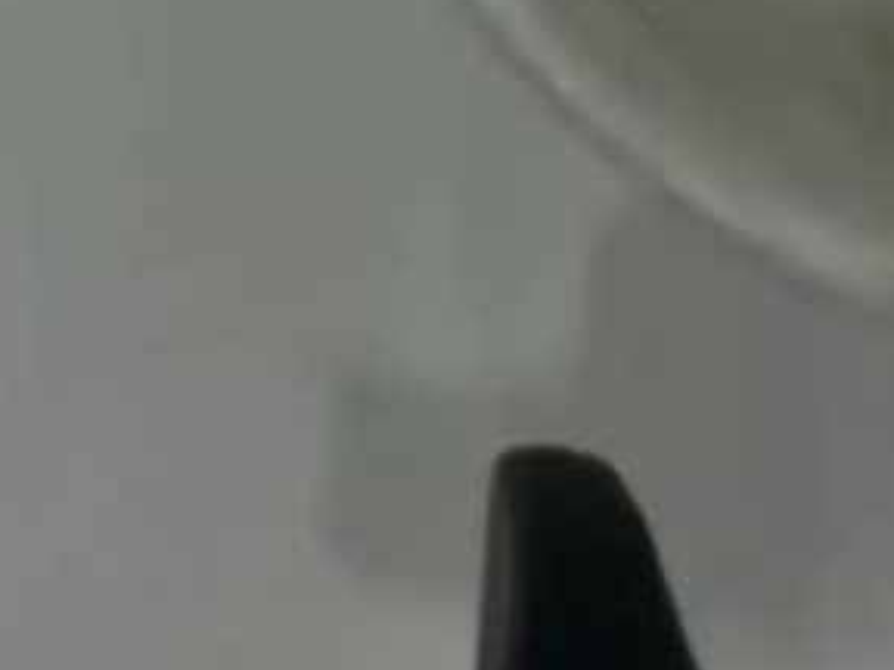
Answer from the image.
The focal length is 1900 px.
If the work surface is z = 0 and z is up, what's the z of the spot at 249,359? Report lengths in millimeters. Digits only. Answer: 0
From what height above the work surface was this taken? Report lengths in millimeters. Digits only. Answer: 158
